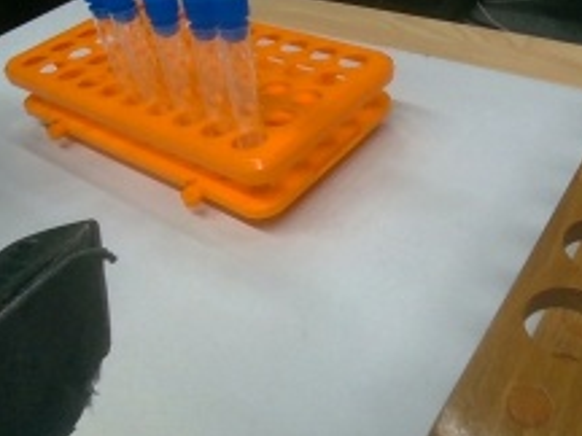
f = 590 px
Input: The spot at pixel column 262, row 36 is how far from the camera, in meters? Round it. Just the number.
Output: 0.38
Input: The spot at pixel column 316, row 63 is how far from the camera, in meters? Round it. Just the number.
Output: 0.34
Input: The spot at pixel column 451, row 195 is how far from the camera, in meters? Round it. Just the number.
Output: 0.31
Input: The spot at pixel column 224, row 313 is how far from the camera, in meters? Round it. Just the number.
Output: 0.27
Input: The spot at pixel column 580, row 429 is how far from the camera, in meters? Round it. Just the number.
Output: 0.12
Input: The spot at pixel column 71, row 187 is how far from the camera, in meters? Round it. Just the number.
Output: 0.37
